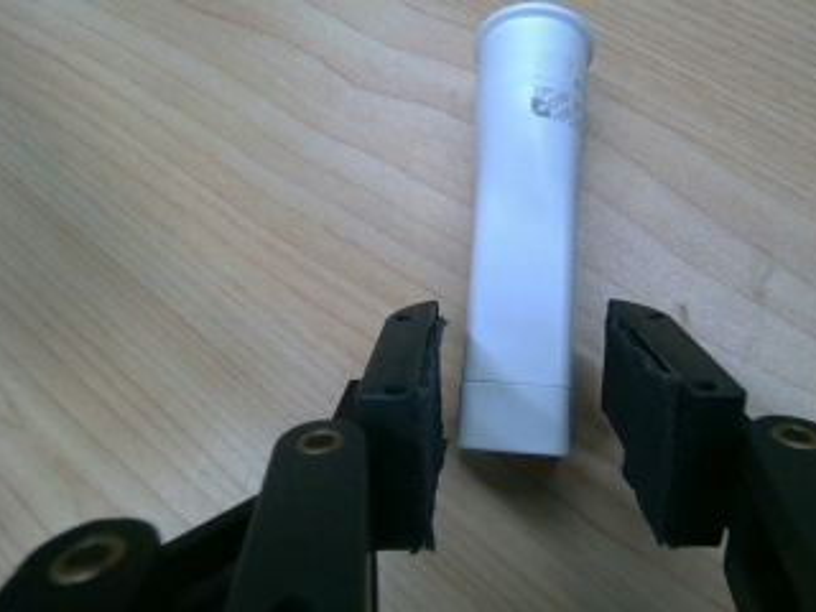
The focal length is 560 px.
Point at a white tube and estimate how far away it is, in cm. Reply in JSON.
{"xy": [534, 39], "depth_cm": 11.1}
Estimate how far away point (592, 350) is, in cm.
11.8
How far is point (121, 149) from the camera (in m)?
0.136
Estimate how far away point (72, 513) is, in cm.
11.1
